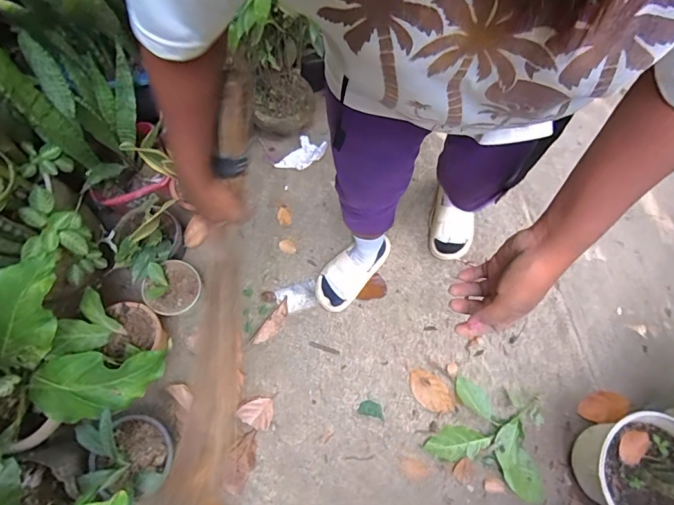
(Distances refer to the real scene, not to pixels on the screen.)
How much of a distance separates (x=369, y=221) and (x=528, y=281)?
0.467 metres

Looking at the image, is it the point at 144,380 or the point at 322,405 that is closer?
the point at 144,380

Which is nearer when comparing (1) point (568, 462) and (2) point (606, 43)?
(2) point (606, 43)

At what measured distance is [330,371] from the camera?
104.0 cm

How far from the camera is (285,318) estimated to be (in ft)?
3.506

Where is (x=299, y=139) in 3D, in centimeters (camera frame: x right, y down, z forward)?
(-10.5, -31.4, 120.4)

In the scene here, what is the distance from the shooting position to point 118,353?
894mm

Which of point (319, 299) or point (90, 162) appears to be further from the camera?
point (319, 299)

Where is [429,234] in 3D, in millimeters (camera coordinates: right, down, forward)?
(247, -47, 1150)

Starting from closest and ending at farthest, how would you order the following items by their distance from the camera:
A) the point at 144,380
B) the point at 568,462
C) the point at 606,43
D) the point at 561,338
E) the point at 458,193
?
the point at 606,43 → the point at 458,193 → the point at 144,380 → the point at 568,462 → the point at 561,338

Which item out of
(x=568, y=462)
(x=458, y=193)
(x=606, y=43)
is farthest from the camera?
(x=568, y=462)

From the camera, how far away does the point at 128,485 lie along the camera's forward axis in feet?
2.744

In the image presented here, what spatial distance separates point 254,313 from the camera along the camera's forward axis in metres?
1.064

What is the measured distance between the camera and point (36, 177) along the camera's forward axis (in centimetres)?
84.3

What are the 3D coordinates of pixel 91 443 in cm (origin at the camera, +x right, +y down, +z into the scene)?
(-46.6, 36.3, 82.1)

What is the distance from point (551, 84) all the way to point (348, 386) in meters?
0.883

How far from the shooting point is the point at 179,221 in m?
1.068

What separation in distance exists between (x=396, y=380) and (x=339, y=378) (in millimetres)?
136

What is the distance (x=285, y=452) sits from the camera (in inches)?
39.13

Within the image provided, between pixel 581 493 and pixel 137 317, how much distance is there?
1054 mm

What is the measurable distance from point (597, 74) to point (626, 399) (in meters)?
1.064

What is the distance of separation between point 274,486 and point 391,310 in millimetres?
485

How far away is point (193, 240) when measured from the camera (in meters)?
1.103
